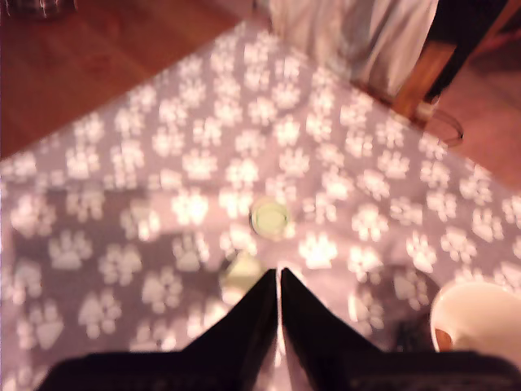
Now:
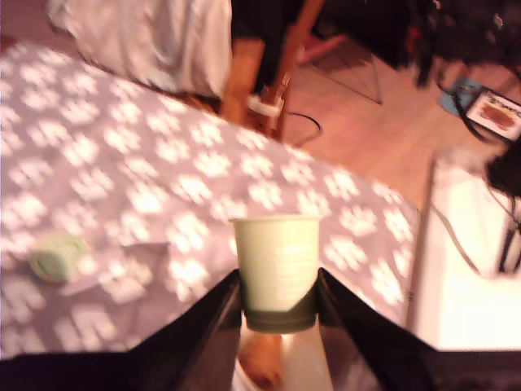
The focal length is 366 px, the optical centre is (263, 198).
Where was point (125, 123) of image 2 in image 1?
[322, 112]
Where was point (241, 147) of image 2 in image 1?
[420, 154]
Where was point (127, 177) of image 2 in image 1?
[321, 163]
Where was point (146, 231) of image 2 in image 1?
[335, 215]
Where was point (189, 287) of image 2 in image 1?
[366, 272]
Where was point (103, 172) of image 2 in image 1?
[304, 154]
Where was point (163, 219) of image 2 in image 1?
[349, 207]
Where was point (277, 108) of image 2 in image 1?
[432, 109]
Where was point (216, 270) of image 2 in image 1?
[391, 263]
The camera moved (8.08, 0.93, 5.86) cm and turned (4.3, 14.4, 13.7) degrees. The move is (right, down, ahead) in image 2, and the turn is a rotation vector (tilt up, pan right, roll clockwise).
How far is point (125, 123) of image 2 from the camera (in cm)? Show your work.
Match in image 1: (322, 112)
Lens distortion: small
With the camera's turn undone = (322, 112) rotated by (-4.3, -14.4, -13.7) degrees = (212, 140)
Parallax in x = 212 - 125 = 87 px
Pixels from centre = 212 - 263 = -51 px
Depth = (focal length · move right - pixels from centre · move ahead) / parallax = (366 · 8.08 - (-51) · 5.86) / 87 = (2957.28 - (-298.86)) / 87 = 3256.14 / 87 = 37.4 cm
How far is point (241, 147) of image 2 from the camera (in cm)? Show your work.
Match in image 1: (420, 154)
Lens distortion: small
With the camera's turn undone = (420, 154) rotated by (-4.3, -14.4, -13.7) degrees = (309, 161)
Parallax in x = 309 - 241 = 68 px
Pixels from centre = 309 - 263 = 46 px
Depth = (focal length · move right - pixels from centre · move ahead) / parallax = (366 · 8.08 - 46 · 5.86) / 68 = (2957.28 - 269.56) / 68 = 2687.72 / 68 = 39.5 cm
